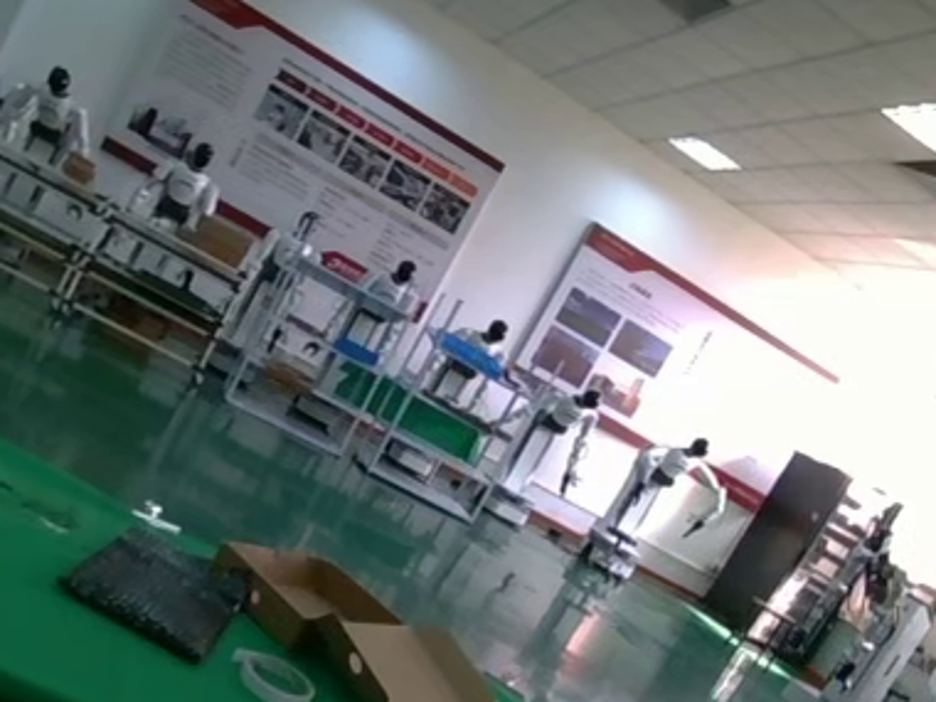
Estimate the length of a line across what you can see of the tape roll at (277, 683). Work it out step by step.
True size: about 8.8 cm
Edge pixels: (240, 664), (311, 699)
Apparent size = sqrt((311 - 240)^2 + (699 - 664)^2) = 79 px
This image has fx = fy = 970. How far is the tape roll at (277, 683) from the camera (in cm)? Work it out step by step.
Depth = focal length * true size / apparent size = 970 * 8.8 / 79 = 108.1 cm
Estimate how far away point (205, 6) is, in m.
7.24
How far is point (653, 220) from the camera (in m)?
8.21
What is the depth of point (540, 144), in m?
7.96
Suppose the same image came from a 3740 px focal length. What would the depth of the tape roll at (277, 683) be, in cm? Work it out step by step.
Depth = focal length * true size / apparent size = 3740 * 8.8 / 79 = 416.6 cm
